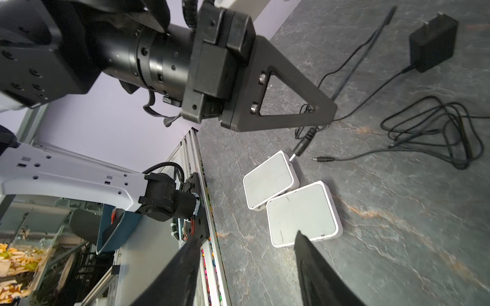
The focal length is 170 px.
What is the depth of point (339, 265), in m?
0.220
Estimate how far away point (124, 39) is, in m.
0.132
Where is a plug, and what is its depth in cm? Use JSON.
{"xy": [432, 39], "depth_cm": 20.1}
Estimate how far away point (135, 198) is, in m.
0.334
